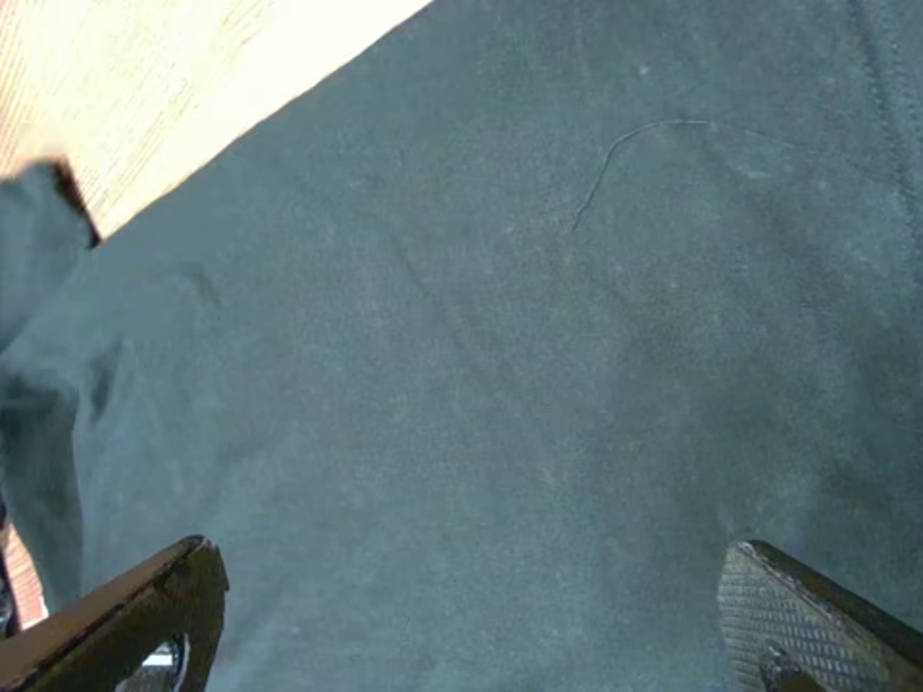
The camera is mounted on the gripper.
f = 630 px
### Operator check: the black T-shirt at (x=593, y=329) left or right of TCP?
Should be right.

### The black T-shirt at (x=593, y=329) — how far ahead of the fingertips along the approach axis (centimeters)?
Roughly 11.2 cm ahead of the tips.

